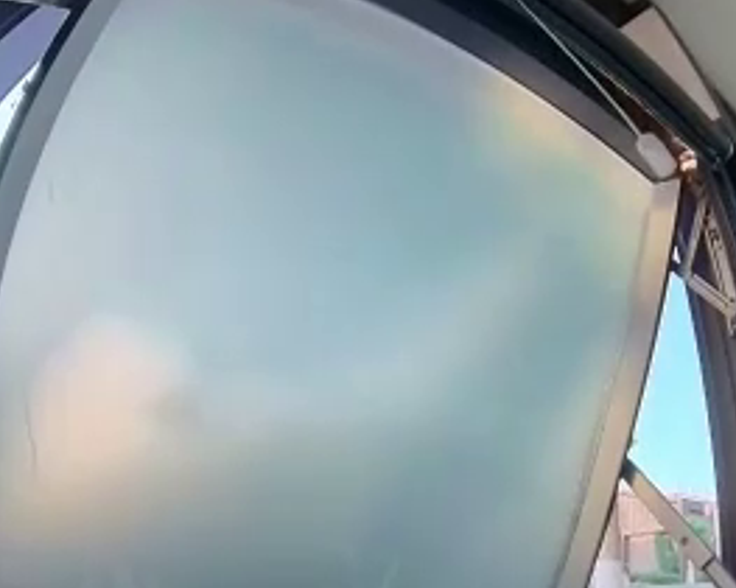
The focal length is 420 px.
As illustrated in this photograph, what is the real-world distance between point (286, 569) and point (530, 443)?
1.143 feet

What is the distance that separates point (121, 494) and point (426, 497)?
1.099 ft

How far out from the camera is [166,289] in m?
0.428

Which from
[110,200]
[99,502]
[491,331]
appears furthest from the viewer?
[491,331]

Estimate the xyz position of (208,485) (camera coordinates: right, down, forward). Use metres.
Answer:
(-0.170, 0.182, 0.397)

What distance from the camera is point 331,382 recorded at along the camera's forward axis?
45.6 cm

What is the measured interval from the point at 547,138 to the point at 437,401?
1.323 feet

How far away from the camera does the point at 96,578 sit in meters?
0.342

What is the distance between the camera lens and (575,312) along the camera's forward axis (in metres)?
0.560

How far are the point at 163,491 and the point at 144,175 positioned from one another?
1.032 feet

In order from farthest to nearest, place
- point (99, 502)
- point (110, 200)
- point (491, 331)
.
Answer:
1. point (491, 331)
2. point (110, 200)
3. point (99, 502)

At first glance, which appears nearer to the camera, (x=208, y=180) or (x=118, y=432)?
(x=118, y=432)

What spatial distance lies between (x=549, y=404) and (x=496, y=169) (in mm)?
321

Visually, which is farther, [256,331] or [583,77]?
[583,77]

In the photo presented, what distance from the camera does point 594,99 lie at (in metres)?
0.555

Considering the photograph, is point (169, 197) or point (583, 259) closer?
point (169, 197)

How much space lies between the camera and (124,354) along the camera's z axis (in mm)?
405

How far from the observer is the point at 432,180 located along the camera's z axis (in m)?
0.531

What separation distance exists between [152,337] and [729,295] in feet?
2.247

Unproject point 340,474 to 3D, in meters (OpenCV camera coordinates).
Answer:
(-0.036, 0.193, 0.436)

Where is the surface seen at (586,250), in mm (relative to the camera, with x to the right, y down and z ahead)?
(307, -78, 582)

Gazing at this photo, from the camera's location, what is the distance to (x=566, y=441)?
52.1cm

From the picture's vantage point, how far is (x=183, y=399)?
411 millimetres
